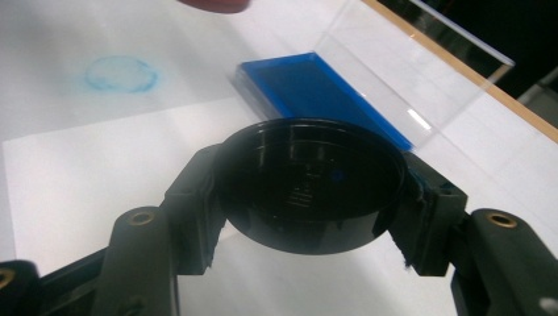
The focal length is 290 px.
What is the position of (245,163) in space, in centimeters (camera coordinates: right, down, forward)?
(-1.3, 0.2, 11.0)

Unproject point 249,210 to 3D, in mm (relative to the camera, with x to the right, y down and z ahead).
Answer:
(-8, 14, 74)

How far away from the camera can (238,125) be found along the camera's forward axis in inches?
8.40

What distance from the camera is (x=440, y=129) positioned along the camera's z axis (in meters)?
0.28

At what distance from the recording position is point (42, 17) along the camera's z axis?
234 millimetres

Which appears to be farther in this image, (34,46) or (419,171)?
(34,46)

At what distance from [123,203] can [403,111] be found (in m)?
0.26

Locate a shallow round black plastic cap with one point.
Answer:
(311,181)

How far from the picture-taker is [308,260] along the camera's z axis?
16.2 centimetres

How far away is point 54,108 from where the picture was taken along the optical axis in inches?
7.16

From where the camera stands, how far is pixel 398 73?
33.4cm

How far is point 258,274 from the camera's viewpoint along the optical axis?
0.15 metres

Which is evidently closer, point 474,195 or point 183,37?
point 474,195

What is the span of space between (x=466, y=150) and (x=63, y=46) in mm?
358

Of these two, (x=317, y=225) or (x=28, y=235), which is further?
(x=28, y=235)

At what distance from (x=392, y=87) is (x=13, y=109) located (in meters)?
0.32

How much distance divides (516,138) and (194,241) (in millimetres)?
371

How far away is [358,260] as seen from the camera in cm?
17.0
